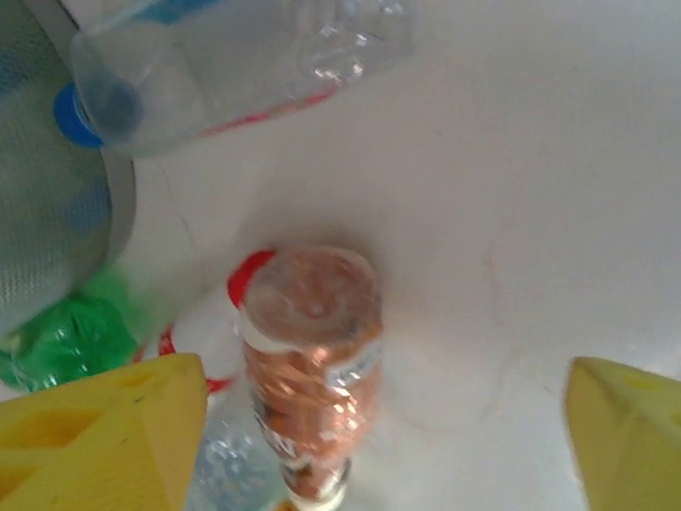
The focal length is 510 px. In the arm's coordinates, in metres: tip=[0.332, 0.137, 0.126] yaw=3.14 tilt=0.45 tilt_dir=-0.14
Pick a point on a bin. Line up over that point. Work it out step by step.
Bin: pixel (26, 149)
Spot straight below the gripper: (519, 185)
Error right in the image ~ -0.200 m
Error up in the image ~ 0.001 m
Image right, in the arm's axes = (cos(yaw), sin(yaw)) = (cos(3.14), sin(3.14)) = (-1.000, 0.002)
Image up, in the arm's axes = (-sin(yaw), cos(yaw)) = (-0.002, -1.000)
Move = error right * image right + error up * image up = -0.200 * (-1.000, 0.002) + 0.001 * (-0.002, -1.000) = (0.200, -0.001) m
Target = tip + move = (0.332, 0.137) + (0.200, -0.001) = (0.532, 0.136) m
Distance to move = sqrt(0.200**2 + (-0.001)**2) = 0.200 m
Lined up to begin with (within 0.02 m)? 0.200 >= 0.02, so no
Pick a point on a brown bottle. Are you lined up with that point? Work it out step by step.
Brown bottle: pixel (313, 370)
Spot straight below the gripper: (519, 185)
Error right in the image ~ -0.052 m
Error up in the image ~ -0.057 m
Image right, in the arm's axes = (cos(yaw), sin(yaw)) = (cos(3.14), sin(3.14)) = (-1.000, 0.002)
Image up, in the arm's axes = (-sin(yaw), cos(yaw)) = (-0.002, -1.000)
Move = error right * image right + error up * image up = -0.052 * (-1.000, 0.002) + (-0.057) * (-0.002, -1.000) = (0.052, 0.057) m
Target = tip + move = (0.332, 0.137) + (0.052, 0.057) = (0.384, 0.194) m
Distance to move = sqrt(0.052**2 + 0.057**2) = 0.077 m
Lined up (within 0.02 m)? 0.077 >= 0.02, so no
